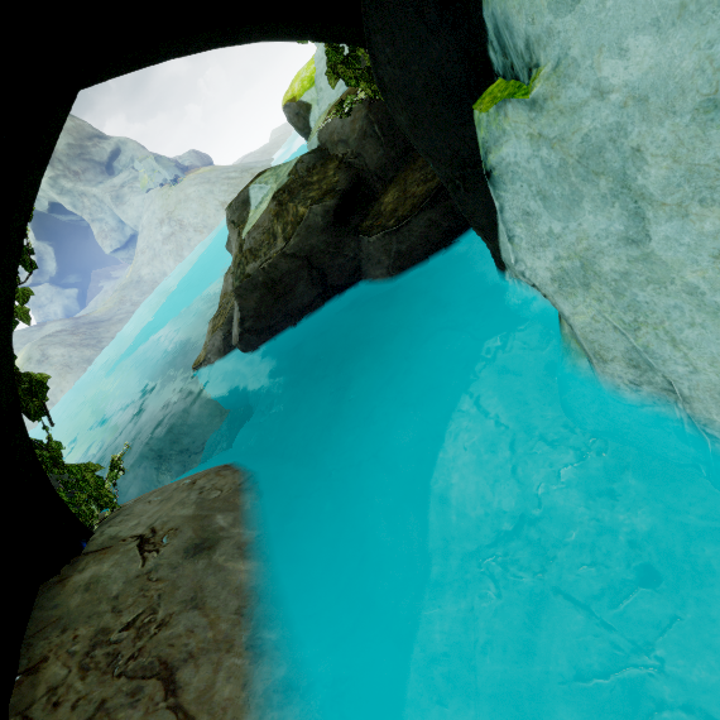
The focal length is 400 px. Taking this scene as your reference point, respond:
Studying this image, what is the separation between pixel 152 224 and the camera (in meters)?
48.5

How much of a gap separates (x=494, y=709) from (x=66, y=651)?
3289 millimetres

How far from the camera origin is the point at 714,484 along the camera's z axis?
2.59 metres

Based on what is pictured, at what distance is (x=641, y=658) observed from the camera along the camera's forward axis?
244 cm

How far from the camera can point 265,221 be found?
6.81 m

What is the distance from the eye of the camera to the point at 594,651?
257 cm

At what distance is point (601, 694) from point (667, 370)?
1.93m

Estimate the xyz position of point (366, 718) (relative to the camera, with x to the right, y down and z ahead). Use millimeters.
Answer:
(41, 2329, 2635)

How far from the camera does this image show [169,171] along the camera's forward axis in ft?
167

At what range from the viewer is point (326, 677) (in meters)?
2.87

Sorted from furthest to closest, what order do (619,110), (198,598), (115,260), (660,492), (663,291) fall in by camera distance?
(115,260)
(198,598)
(660,492)
(663,291)
(619,110)

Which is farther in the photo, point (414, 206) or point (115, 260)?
point (115, 260)

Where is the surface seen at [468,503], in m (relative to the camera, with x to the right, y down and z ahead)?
(0.96, 1.28, 3.65)

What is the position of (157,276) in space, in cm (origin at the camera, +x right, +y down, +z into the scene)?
(-2346, -972, 4594)

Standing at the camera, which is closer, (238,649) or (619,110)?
(619,110)

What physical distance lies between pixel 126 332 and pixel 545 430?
41.1m

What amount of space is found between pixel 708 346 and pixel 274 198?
6413 millimetres

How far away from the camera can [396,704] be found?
8.75ft

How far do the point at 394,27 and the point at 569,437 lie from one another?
3.33m

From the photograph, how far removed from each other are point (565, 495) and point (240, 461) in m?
3.92

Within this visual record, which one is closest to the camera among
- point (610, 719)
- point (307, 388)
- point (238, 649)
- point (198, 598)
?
point (610, 719)

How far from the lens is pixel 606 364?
8.47 feet

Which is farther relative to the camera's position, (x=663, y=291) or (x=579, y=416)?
(x=579, y=416)
